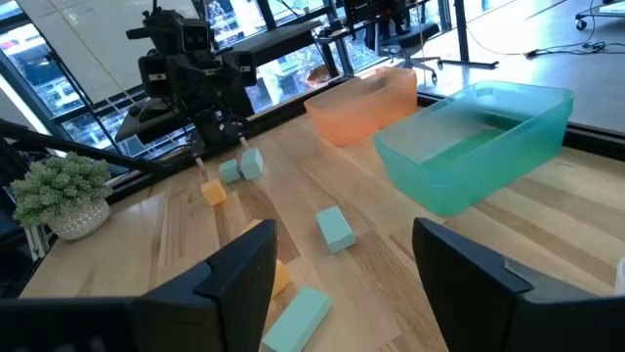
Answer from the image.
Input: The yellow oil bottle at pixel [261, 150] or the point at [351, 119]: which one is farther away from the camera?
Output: Yellow oil bottle not visible
